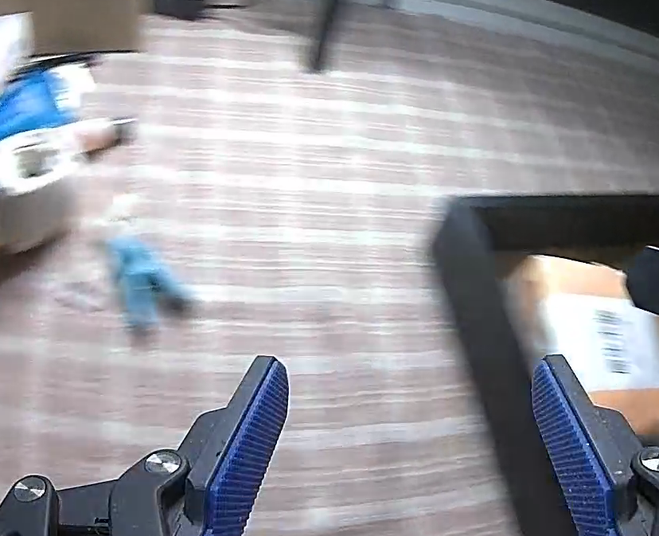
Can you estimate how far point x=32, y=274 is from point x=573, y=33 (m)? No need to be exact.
roughly 0.60 m
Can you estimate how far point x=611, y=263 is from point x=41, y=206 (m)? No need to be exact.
roughly 0.37 m
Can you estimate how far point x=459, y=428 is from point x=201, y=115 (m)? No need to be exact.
roughly 0.25 m
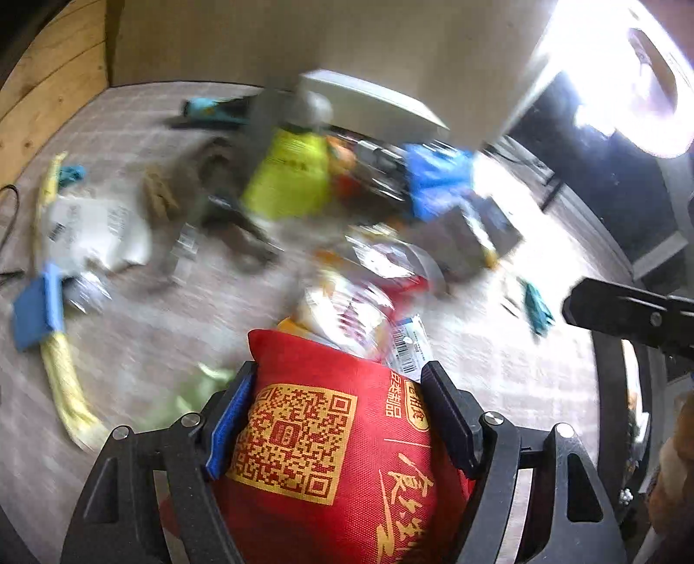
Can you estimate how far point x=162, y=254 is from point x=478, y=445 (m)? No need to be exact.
roughly 0.16 m
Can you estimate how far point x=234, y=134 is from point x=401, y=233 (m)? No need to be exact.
roughly 0.16 m
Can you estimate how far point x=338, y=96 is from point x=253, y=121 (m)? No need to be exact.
roughly 0.08 m
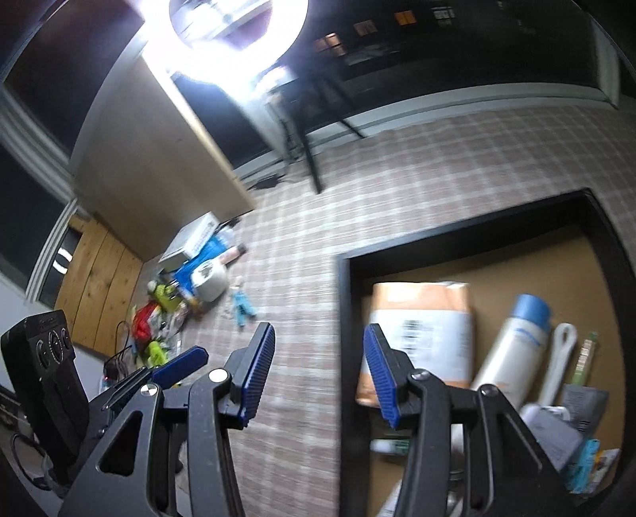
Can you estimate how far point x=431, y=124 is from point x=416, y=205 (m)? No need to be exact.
roughly 0.20 m
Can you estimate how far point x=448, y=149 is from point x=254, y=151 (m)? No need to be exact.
roughly 0.42 m
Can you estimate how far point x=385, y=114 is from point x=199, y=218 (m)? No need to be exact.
roughly 0.44 m
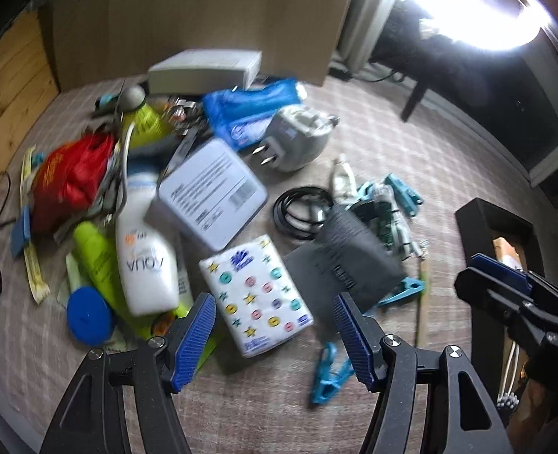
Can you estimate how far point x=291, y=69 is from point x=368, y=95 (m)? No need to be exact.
roughly 0.14 m
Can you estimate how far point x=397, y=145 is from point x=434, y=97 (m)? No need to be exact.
roughly 0.30 m
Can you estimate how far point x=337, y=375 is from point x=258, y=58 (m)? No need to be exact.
roughly 0.37 m
